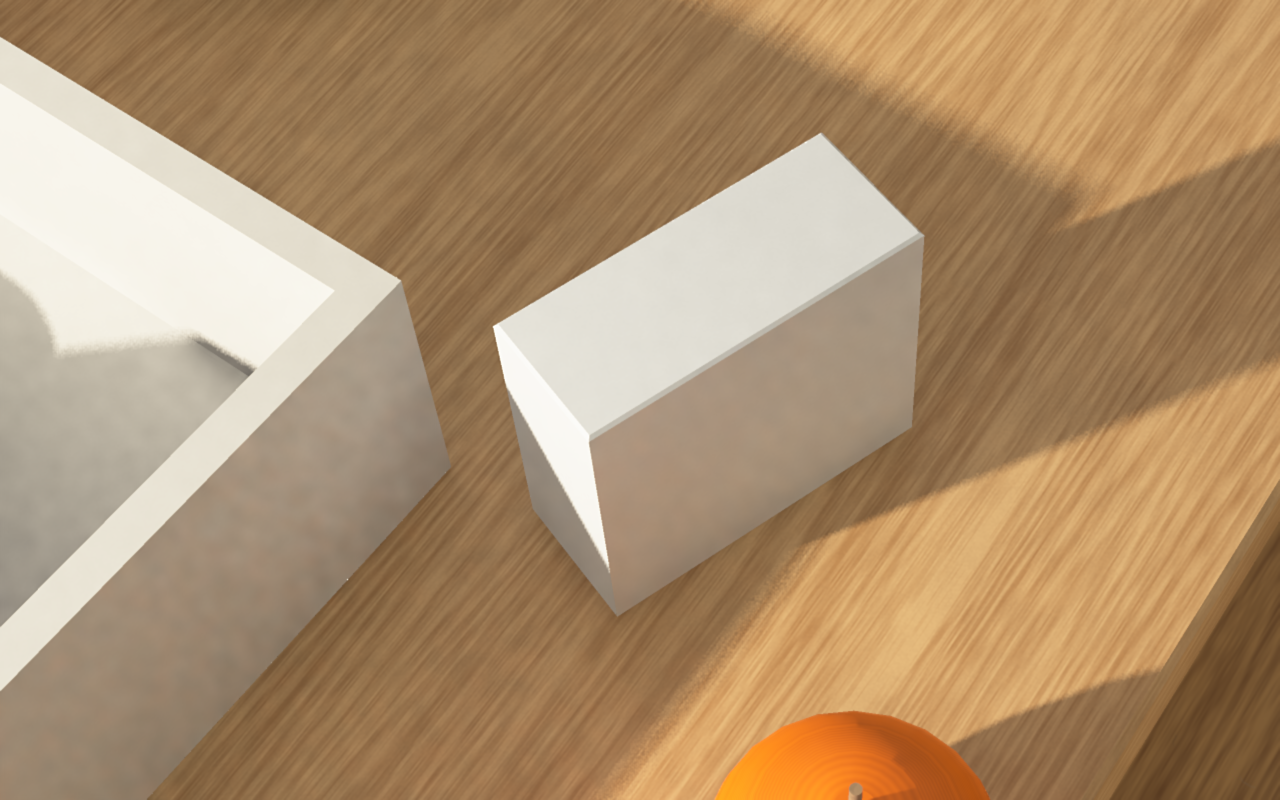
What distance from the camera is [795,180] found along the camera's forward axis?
1.530 feet

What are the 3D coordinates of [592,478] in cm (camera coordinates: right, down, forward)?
(-1.0, 1.6, 44.8)

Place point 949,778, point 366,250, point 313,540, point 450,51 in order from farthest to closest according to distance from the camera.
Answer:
point 450,51 → point 366,250 → point 313,540 → point 949,778

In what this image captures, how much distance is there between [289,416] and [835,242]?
0.119 meters

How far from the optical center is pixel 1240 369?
523 mm

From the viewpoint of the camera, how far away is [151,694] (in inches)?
18.09

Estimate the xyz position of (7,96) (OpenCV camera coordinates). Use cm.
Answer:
(-14.6, -7.0, 50.2)

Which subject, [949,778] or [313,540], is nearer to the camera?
[949,778]

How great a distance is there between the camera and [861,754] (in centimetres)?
41.7

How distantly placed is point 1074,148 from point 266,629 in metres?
0.240

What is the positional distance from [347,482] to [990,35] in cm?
22.2

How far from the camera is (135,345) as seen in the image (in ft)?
1.787

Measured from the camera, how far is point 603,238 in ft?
1.830

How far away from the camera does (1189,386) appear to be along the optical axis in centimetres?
52.1

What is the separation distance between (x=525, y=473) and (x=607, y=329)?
6.4 cm

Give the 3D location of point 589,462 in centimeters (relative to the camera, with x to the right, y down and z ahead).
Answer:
(-1.0, 1.3, 44.3)

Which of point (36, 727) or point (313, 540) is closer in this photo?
point (36, 727)

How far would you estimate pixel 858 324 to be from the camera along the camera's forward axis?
0.467 m

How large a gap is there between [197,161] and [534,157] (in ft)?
0.382

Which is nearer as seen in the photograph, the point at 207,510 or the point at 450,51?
the point at 207,510

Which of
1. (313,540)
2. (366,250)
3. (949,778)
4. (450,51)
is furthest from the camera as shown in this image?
(450,51)

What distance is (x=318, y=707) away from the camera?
0.490 m

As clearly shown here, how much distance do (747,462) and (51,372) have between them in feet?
0.596
